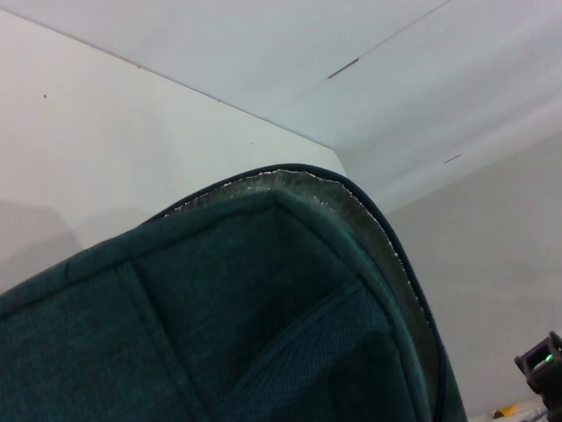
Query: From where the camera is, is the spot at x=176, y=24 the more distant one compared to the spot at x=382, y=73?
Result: No
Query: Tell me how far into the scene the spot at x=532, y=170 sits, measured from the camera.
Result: Close to 157.0 cm.
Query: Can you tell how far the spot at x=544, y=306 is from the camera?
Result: Depth: 158.6 cm.
